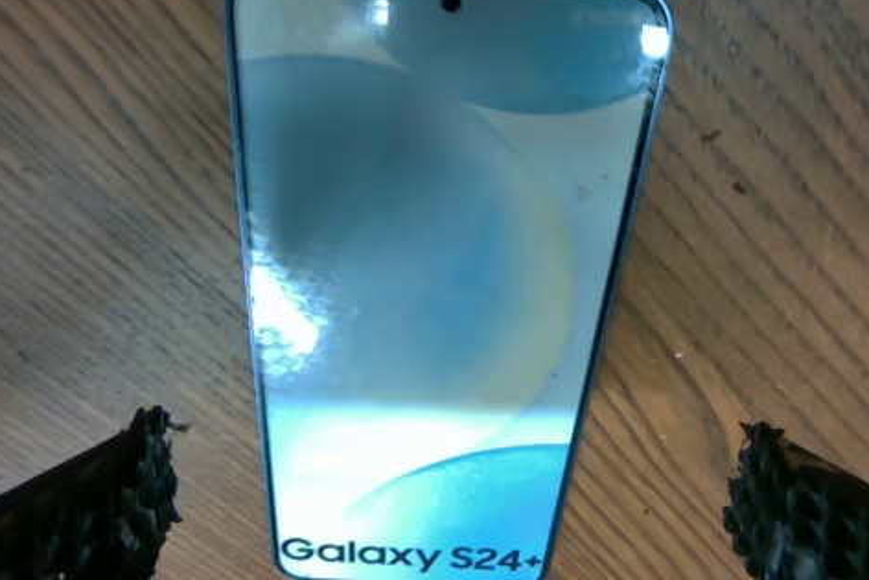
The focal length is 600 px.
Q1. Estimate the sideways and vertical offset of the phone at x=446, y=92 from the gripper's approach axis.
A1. Left: 0.2 cm; up: 5.0 cm.

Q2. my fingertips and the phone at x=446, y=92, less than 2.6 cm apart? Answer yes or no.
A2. No.

